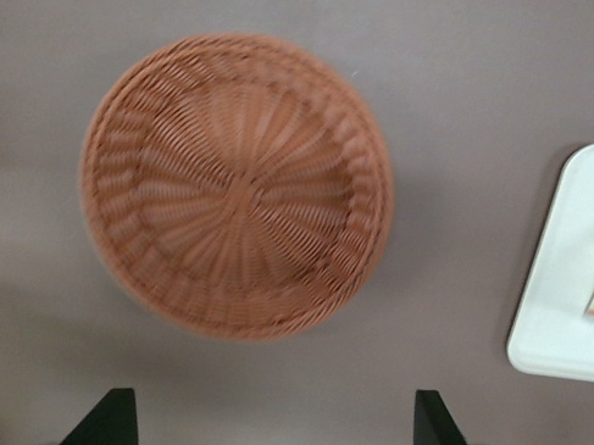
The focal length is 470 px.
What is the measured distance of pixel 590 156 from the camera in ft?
1.549

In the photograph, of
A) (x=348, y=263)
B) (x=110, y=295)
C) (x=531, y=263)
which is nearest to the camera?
(x=348, y=263)

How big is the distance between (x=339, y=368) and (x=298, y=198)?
0.710 ft

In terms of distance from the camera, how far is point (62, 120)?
493mm

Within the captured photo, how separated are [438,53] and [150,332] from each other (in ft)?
1.426

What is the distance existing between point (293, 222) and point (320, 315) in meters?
0.100

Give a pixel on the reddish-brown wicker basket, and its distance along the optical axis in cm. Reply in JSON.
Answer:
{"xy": [236, 184], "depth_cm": 48.9}

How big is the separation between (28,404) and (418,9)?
0.637 meters

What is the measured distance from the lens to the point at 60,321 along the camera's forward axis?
1.825 feet

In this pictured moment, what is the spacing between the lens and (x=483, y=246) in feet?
1.661

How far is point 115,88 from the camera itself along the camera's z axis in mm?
424

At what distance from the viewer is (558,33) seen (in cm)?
44.7

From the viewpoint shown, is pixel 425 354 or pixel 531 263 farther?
pixel 425 354

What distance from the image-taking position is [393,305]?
0.530 m

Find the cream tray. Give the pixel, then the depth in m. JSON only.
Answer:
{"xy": [567, 313], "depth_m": 0.520}

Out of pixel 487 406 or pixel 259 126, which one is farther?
pixel 487 406

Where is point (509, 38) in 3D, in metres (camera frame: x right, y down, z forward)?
(0.203, -0.175, 0.450)

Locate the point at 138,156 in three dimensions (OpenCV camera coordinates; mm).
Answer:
(-158, -65, 483)

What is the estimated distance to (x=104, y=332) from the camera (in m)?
0.557
